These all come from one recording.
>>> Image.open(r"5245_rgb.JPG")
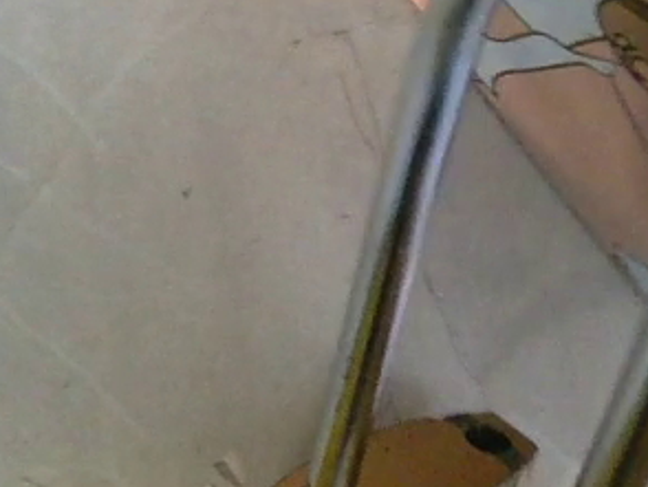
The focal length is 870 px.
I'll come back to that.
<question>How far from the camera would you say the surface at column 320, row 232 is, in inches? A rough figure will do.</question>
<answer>4 in</answer>
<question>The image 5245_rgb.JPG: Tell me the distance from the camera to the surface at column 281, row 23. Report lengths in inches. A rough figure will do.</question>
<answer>4 in</answer>
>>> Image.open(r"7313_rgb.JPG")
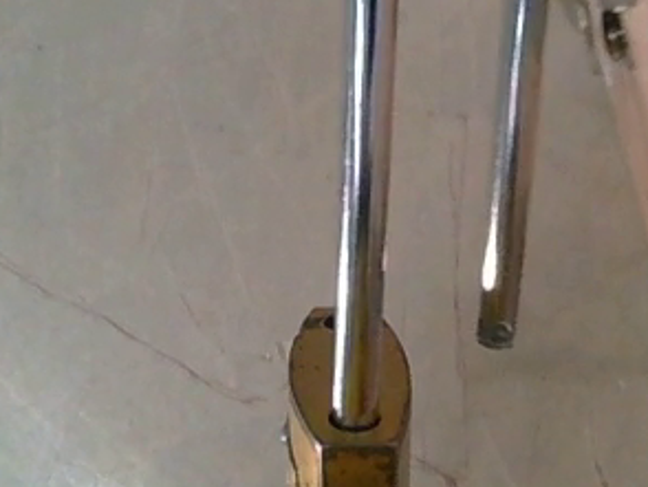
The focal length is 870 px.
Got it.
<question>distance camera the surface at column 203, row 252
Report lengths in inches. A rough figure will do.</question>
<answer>6 in</answer>
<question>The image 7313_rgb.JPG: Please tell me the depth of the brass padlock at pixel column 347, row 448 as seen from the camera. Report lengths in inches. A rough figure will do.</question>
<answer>3 in</answer>
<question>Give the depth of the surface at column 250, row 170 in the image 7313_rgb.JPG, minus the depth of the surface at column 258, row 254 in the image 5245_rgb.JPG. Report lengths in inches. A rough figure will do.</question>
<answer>2 in</answer>
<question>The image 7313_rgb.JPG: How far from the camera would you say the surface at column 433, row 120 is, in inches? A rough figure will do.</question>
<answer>5 in</answer>
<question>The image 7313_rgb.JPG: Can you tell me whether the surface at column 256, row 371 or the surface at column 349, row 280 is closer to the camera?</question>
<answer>The surface at column 349, row 280</answer>
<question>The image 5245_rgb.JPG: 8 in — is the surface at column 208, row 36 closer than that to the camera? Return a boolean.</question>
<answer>True</answer>
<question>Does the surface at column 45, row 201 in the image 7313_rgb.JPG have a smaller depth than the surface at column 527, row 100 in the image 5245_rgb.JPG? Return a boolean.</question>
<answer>False</answer>
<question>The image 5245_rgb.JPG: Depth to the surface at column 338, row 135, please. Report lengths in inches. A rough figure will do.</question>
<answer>4 in</answer>
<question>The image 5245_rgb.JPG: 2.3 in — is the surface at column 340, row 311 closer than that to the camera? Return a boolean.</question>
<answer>False</answer>
